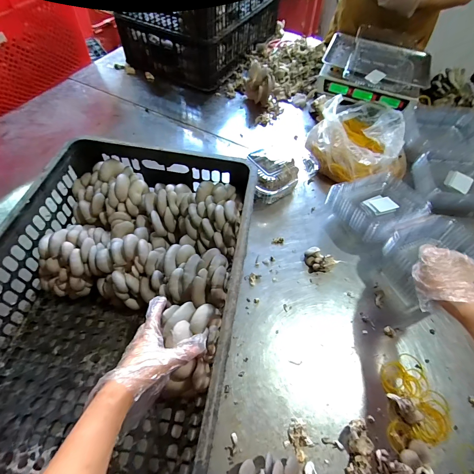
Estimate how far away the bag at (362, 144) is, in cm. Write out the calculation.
Edges: (305, 140), (404, 140)
Actual span ~ 28.8 cm
Apparent span = 404 - 305 = 99 px
Focal length ~ 280 px
Distance from the camera = focal length * actual span / apparent span = 280 * 28.8 / 99 = 81.5 cm
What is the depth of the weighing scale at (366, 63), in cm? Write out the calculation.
Edges: (322, 56), (429, 79)
Actual span ~ 37.9 cm
Apparent span = sqrt((429 - 322)**2 + (79 - 56)**2) = 109 px
Distance from the camera = focal length * actual span / apparent span = 280 * 37.9 / 109 = 97.4 cm
